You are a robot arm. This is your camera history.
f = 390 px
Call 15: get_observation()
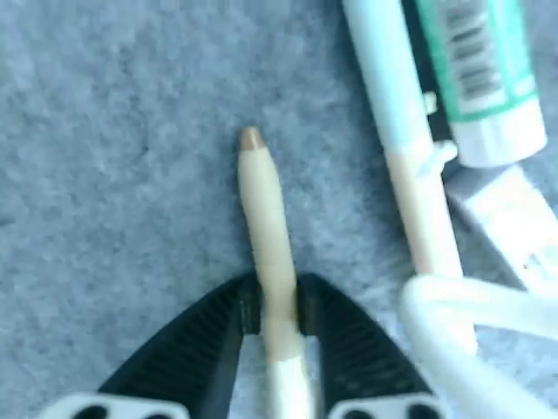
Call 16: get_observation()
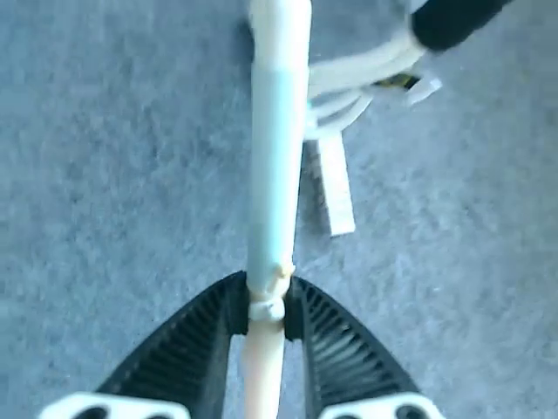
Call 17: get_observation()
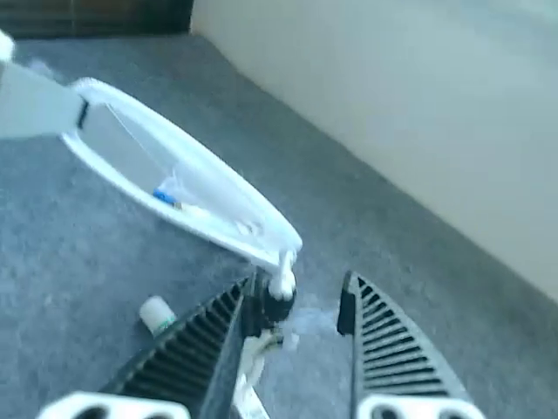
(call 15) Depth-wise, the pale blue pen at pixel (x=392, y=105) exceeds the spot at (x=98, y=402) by 1.2 inches.
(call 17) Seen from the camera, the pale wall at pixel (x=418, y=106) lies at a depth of 17.5 inches.
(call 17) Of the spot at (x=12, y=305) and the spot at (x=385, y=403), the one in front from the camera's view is the spot at (x=385, y=403).
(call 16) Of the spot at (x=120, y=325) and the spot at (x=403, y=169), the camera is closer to the spot at (x=120, y=325).
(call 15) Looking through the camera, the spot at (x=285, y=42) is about 4.1 inches away.
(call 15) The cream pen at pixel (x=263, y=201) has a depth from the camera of 4.5 inches.
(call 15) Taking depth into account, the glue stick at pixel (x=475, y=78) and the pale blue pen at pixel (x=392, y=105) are 0.8 inches apart.
